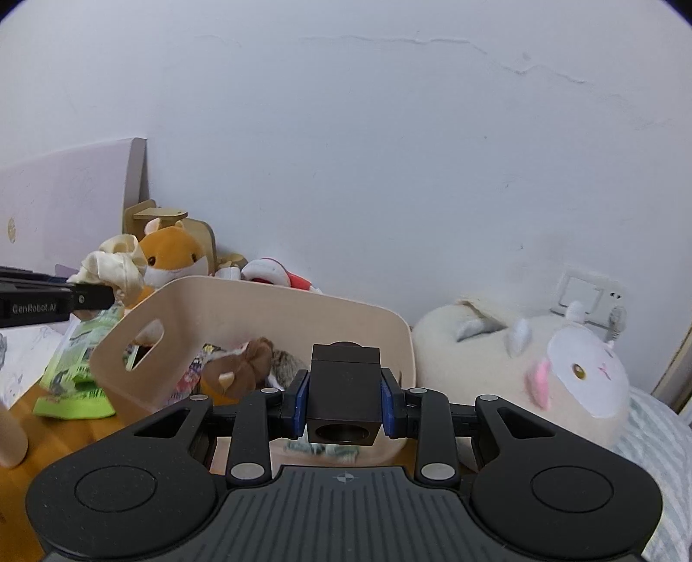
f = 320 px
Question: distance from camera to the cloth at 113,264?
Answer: 18.4 cm, roughly.

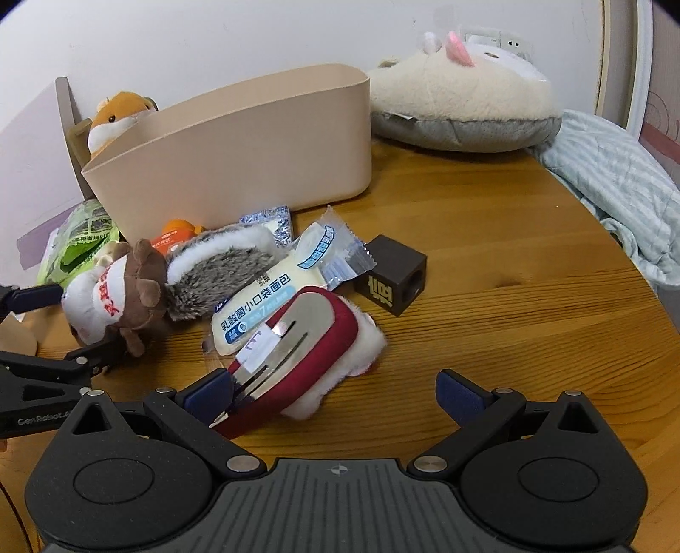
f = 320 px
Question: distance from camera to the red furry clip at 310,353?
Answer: 14.8 cm, roughly.

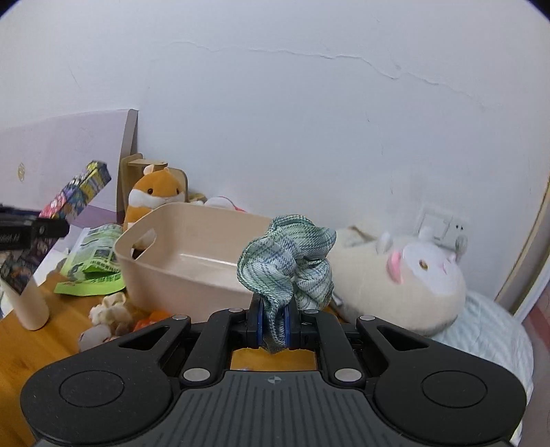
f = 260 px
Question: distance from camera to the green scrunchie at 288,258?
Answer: 13.4 cm, roughly.

